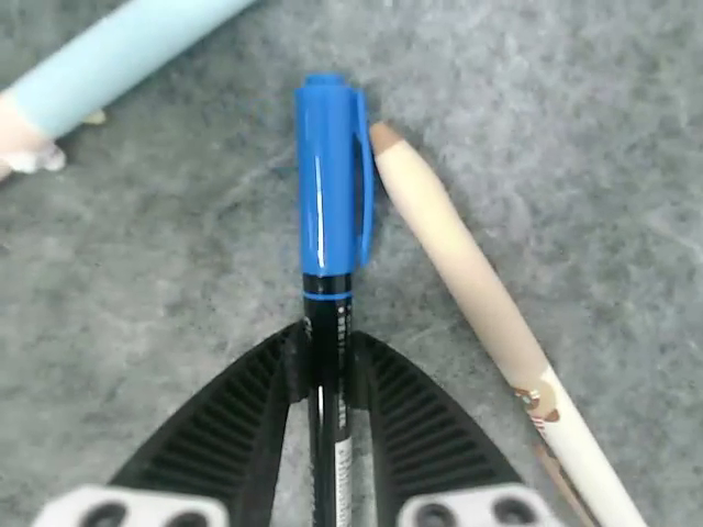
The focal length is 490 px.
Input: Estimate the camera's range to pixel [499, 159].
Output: 11.6 centimetres
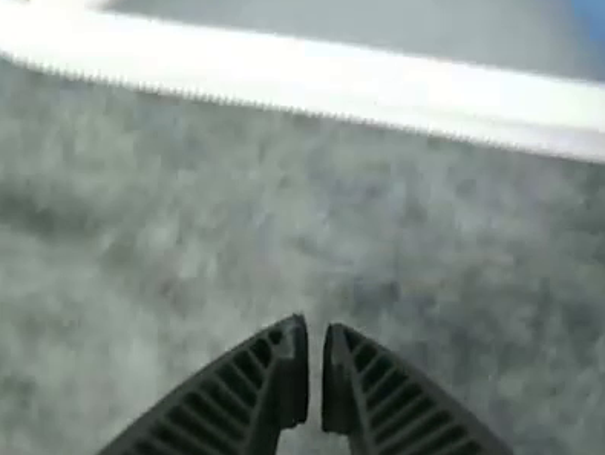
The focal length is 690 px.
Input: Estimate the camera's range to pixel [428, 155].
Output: 15.4 centimetres
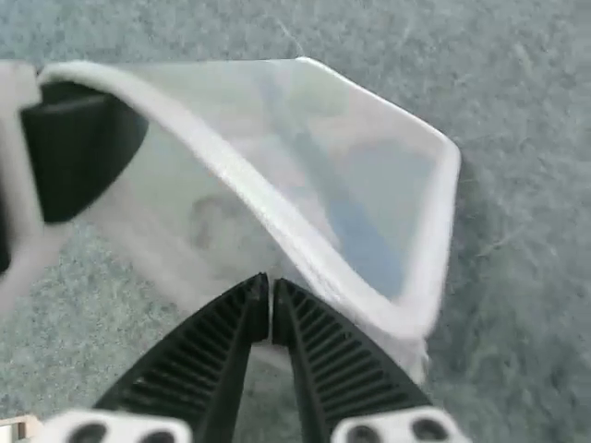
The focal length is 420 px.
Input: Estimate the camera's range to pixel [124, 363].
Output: 25.6 centimetres
